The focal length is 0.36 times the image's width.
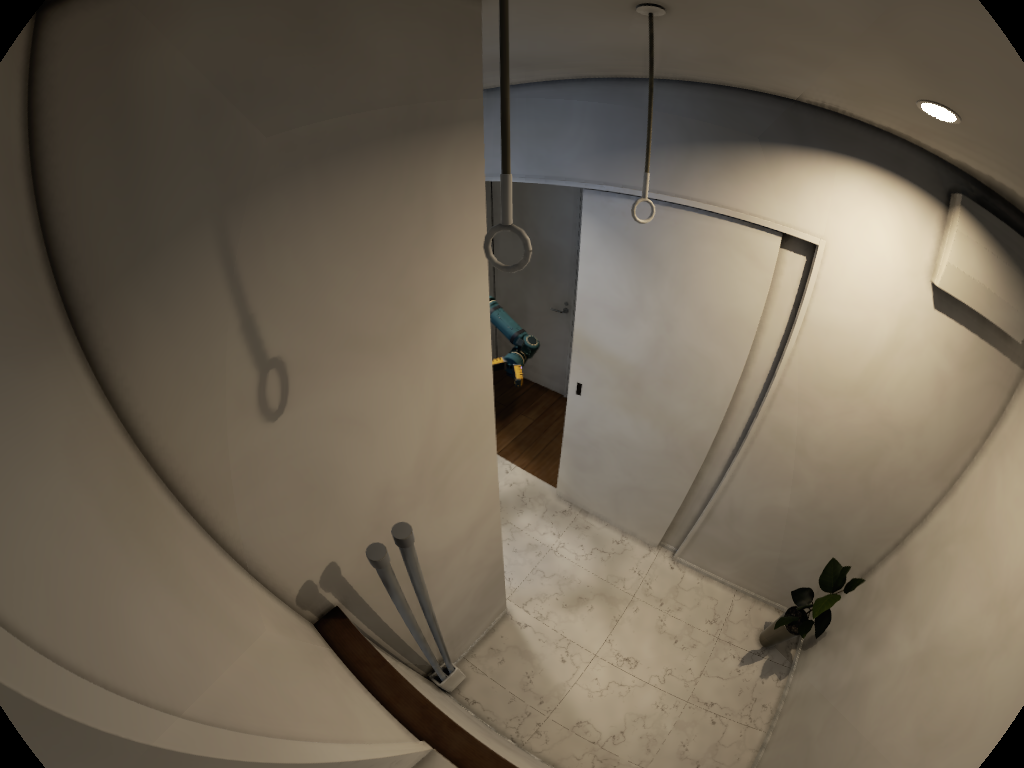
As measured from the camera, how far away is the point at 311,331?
44.1cm

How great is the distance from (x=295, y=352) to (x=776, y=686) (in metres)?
2.602

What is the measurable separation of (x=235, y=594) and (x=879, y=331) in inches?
68.36

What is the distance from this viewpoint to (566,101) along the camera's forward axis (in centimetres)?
111.9

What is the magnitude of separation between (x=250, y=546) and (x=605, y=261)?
4.861 feet

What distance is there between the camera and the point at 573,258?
2.582 meters

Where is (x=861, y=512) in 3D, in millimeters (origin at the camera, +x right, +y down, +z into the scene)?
(1579, 580, 1029)

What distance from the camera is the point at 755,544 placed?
59.45 inches

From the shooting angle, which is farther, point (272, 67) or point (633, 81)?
point (633, 81)

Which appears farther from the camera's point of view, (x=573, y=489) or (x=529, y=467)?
(x=529, y=467)

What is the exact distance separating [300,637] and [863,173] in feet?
5.930

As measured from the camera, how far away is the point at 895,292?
2.259 feet

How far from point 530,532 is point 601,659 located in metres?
0.933

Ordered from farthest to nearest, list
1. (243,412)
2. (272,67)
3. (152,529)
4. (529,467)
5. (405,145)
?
(529,467) > (405,145) > (243,412) > (272,67) > (152,529)

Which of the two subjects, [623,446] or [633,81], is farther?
[623,446]

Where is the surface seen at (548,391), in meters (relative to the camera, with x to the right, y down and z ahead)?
(0.342, 0.070, 3.402)

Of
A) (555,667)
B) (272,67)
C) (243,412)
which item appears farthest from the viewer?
(555,667)

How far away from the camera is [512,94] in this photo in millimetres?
1224

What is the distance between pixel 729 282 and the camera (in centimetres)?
112.3

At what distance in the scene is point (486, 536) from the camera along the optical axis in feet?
3.768

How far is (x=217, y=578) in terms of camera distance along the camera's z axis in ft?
0.971

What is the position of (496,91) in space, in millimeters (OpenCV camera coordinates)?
(-69, -1300, 1255)

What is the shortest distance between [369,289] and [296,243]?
13.7 cm
